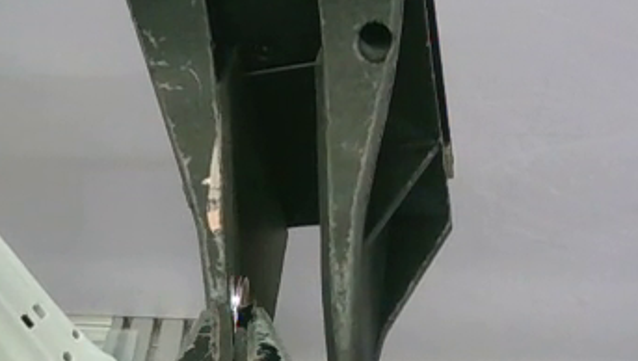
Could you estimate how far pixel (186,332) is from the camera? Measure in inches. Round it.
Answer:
30 inches
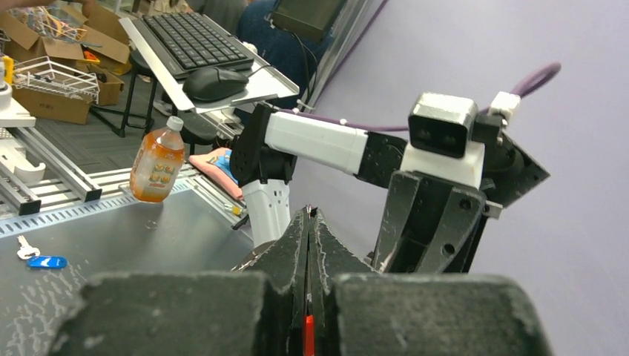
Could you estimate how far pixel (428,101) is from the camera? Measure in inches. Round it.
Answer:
9 inches
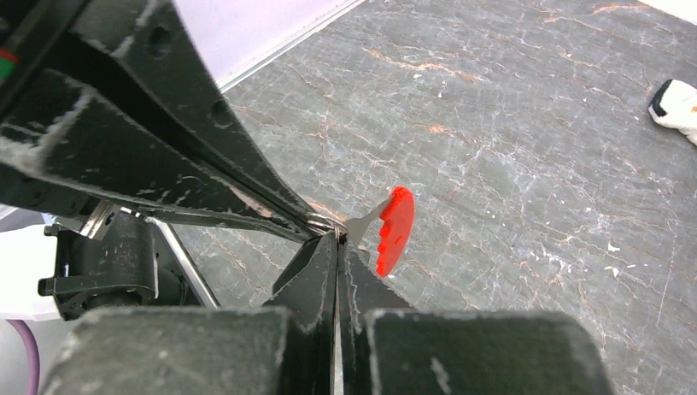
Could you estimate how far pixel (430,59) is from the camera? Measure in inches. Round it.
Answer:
21 inches
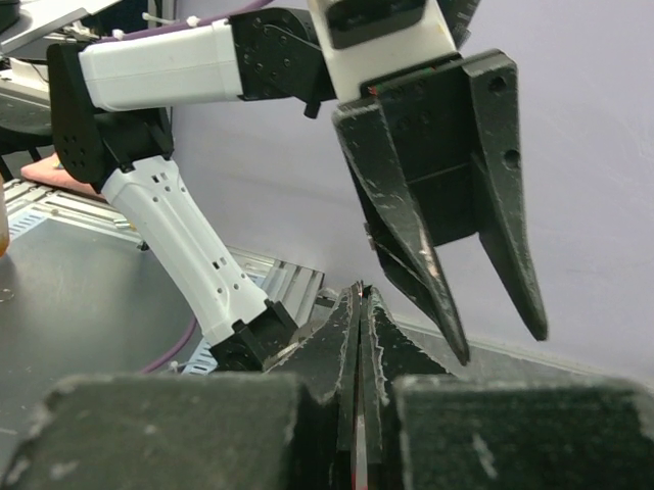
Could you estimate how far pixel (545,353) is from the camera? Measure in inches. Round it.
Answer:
31 inches
